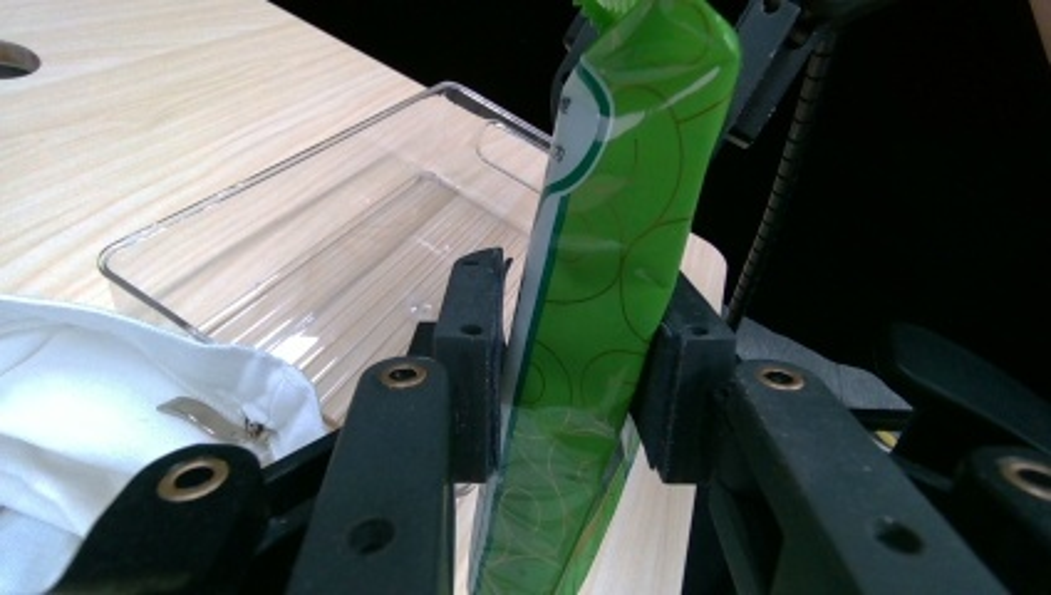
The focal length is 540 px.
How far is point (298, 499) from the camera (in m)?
0.069
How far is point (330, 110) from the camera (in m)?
0.436
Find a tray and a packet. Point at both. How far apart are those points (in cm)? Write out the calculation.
Tray: at (293, 268), depth ~ 31.5 cm
Packet: at (648, 92), depth ~ 7.2 cm
Difference across the image ~ 15.3 cm
Depth difference = 31.5 - 7.2 = 24.3 cm
Total distance = sqrt(difference across the image**2 + depth difference**2) = sqrt(15.3**2 + 24.3**2) = 28.7 cm
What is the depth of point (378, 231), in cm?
36.1
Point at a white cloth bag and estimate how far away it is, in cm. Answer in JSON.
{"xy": [92, 365], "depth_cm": 16.7}
